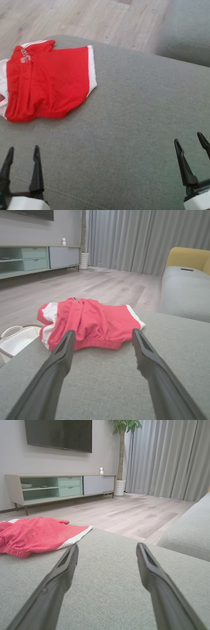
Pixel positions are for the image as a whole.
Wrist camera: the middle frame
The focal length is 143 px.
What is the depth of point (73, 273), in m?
2.95
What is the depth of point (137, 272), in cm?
377.1
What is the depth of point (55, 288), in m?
1.93
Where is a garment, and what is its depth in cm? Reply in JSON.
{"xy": [91, 322], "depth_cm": 31.5}
